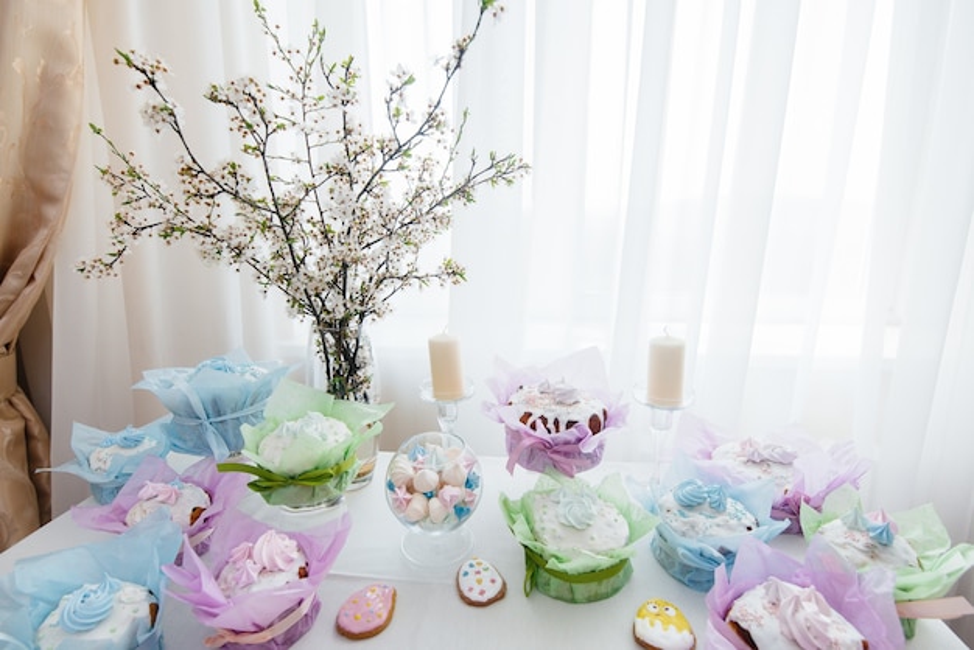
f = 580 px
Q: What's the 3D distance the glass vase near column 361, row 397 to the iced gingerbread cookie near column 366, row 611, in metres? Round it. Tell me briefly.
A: Around 0.29 m.
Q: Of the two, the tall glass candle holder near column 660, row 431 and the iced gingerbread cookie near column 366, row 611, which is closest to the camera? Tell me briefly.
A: The iced gingerbread cookie, it seems.
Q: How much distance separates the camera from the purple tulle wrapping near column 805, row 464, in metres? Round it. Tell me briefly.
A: I'd estimate 0.77 m.
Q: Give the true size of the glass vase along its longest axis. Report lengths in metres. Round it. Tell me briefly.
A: I'd guess 0.24 m.
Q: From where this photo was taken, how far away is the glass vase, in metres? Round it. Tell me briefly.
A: I'd say 0.84 m.
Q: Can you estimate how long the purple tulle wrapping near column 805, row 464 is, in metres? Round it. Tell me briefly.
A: Probably 0.25 m.
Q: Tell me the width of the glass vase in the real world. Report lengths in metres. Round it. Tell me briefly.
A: Somewhere near 0.10 m.
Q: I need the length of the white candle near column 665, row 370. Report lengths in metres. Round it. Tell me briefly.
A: Probably 0.09 m.
